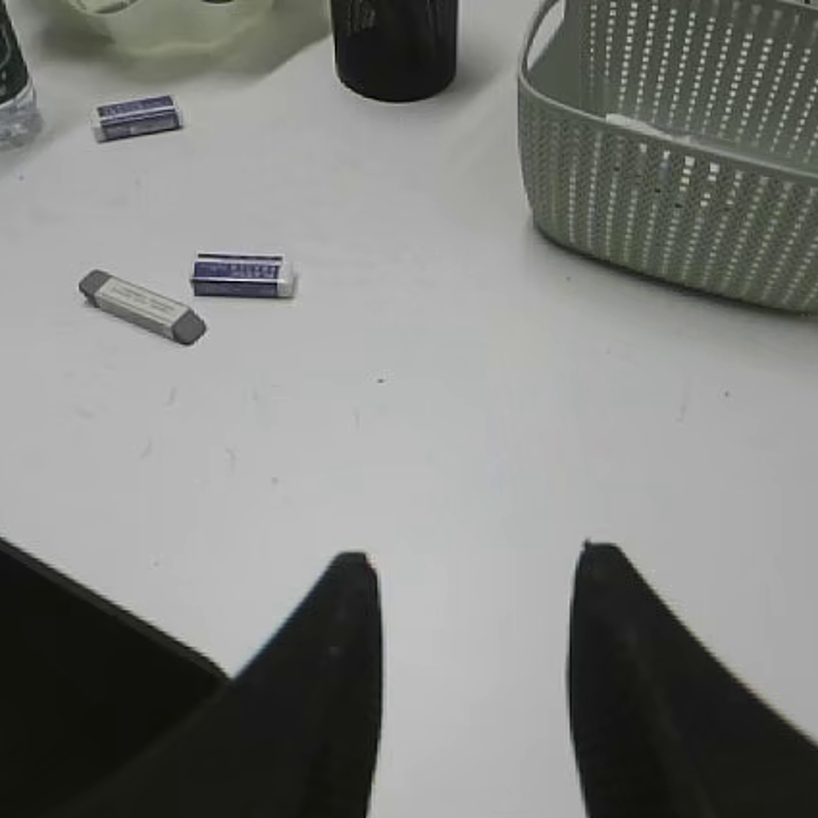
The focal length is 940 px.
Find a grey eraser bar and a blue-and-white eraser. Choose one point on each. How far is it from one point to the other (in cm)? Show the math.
Grey eraser bar: at (154, 312), depth ≈ 45.4 cm
Blue-and-white eraser: at (137, 116), depth ≈ 54.9 cm
Gap across the image ≈ 13.2 cm
Depth gap = 54.9 - 45.4 = 9.5 cm
Distance = √(gap across the image² + depth gap²) = √(13.2² + 9.5²) = 16.3 cm
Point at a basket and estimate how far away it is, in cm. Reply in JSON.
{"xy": [643, 104], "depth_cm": 56.3}
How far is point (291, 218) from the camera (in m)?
0.515
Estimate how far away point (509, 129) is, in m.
0.575
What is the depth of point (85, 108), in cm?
56.7
